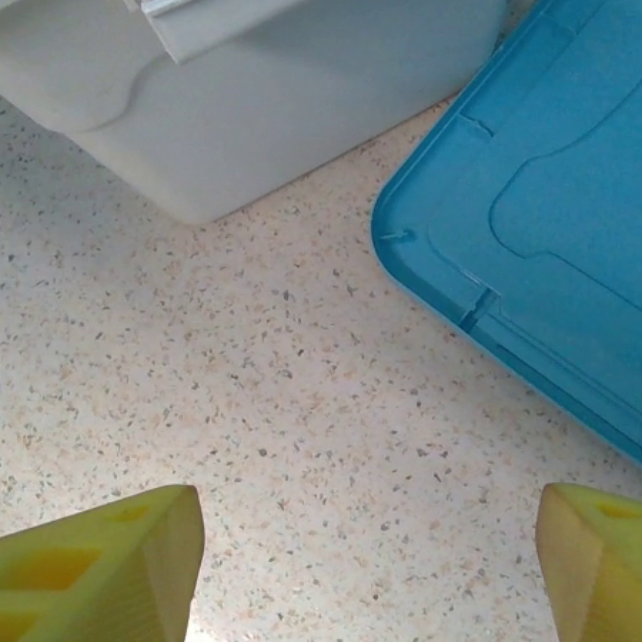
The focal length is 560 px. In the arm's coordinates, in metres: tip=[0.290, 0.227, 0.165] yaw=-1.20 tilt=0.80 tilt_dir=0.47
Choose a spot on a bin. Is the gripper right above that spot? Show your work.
Bin: at (210, 77)
Where the gripper would land: (405, 506)
Error right in the image: about -0.057 m
Error up in the image: about 0.139 m
Image right, in the arm's axes = (cos(yaw), sin(yaw)) = (cos(-1.20), sin(-1.20)) = (0.362, -0.932)
Image up, in the arm's axes = (-sin(yaw), cos(yaw)) = (0.932, 0.362)
Move = error right * image right + error up * image up = -0.057 * (0.362, -0.932) + 0.139 * (0.932, 0.362) = (0.109, 0.103) m
Target = tip + move = (0.290, 0.227) + (0.109, 0.103) = (0.399, 0.330) m
Distance to move = sqrt(0.109^2 + 0.103^2) = 0.150 m
Lined up (within 0.02 m)? 0.150 >= 0.02, so no
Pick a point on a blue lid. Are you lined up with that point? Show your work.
Blue lid: at (604, 213)
Where the gripper would land: (405, 506)
Error right in the image: about 0.098 m
Error up in the image: about 0.127 m
Image right, in the arm's axes = (cos(yaw), sin(yaw)) = (cos(-1.20), sin(-1.20)) = (0.362, -0.932)
Image up, in the arm's axes = (-sin(yaw), cos(yaw)) = (0.932, 0.362)
Move = error right * image right + error up * image up = 0.098 * (0.362, -0.932) + 0.127 * (0.932, 0.362) = (0.154, -0.045) m
Target = tip + move = (0.290, 0.227) + (0.154, -0.045) = (0.444, 0.182) m
Distance to move = sqrt(0.154^2 + (-0.045)^2) = 0.160 m
Lined up (within 0.02 m)? 0.160 >= 0.02, so no
